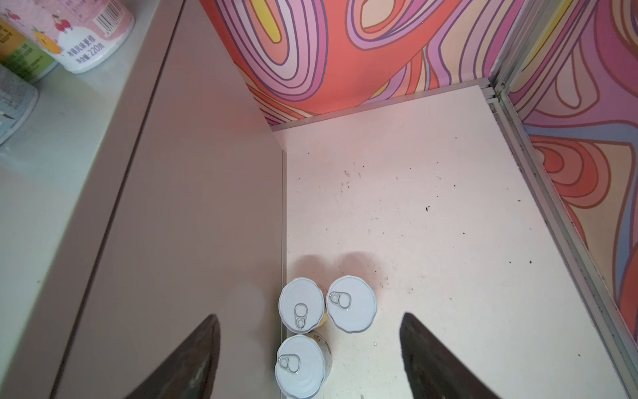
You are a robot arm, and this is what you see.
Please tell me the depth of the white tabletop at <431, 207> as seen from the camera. Approximately 41.4 cm
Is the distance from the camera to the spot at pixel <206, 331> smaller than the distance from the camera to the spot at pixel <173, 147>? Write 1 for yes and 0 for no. 1
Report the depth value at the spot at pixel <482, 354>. Approximately 31.7 cm
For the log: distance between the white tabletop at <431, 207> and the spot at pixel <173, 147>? Approximately 41.6 cm
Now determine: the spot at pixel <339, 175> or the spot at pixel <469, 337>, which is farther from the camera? The spot at pixel <339, 175>
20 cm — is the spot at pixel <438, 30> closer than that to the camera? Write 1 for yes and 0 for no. 0
